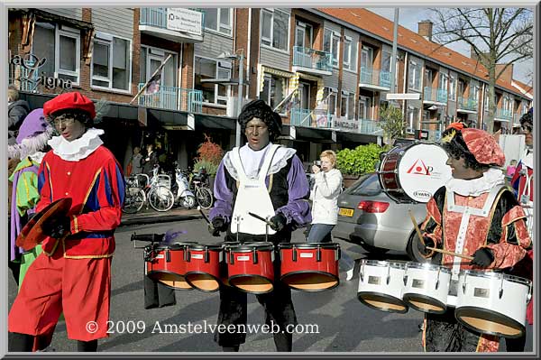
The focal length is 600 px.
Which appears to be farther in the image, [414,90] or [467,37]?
[414,90]

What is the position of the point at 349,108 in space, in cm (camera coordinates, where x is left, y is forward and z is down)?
(-284, 2172, -256)

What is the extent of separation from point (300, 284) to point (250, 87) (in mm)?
14277

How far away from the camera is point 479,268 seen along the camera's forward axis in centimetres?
326

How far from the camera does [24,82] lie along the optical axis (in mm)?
12289

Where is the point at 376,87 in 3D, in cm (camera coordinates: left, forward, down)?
(-343, 1958, -301)

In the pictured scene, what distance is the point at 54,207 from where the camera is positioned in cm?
330

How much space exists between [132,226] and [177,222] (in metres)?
1.19

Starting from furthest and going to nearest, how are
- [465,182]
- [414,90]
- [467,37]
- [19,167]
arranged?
1. [414,90]
2. [467,37]
3. [19,167]
4. [465,182]

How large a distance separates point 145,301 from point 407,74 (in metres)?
12.5

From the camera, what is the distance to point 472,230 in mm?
3332

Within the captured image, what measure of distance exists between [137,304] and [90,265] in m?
2.35

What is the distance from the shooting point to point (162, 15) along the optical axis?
13500 millimetres

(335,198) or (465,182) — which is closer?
(465,182)

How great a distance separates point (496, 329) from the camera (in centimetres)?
312

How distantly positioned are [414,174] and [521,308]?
237 cm

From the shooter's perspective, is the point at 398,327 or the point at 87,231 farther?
the point at 398,327

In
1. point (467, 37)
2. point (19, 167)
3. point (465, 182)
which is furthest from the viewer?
point (467, 37)

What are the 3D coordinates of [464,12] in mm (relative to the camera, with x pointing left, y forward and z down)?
(-1464, 4551, -1264)

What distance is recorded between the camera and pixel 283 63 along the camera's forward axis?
18250 mm

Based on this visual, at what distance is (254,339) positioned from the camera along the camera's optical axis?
4.60 metres

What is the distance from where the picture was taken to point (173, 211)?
14648mm

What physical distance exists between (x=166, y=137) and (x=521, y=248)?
14565 mm
